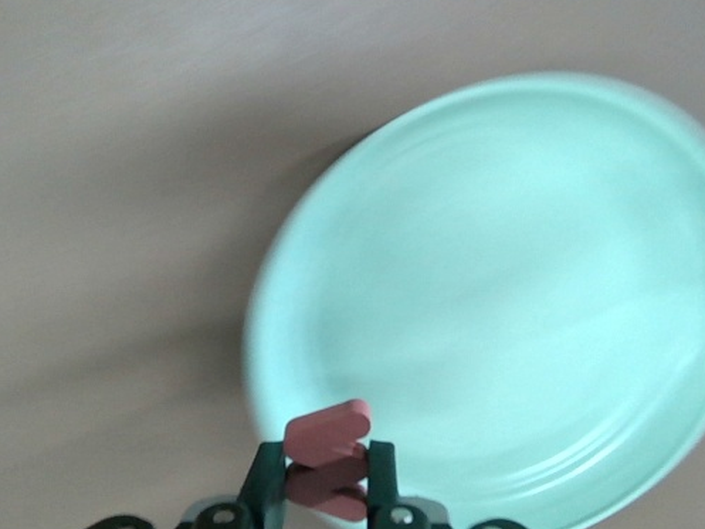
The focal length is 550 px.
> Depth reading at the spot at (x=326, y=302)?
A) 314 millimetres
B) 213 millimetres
B)
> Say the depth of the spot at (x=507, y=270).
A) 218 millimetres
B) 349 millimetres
A)
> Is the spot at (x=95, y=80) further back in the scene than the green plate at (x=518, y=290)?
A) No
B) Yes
A)
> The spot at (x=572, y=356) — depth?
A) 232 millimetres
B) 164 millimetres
A)
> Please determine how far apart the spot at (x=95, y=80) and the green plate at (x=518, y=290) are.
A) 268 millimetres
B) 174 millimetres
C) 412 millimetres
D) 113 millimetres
B)
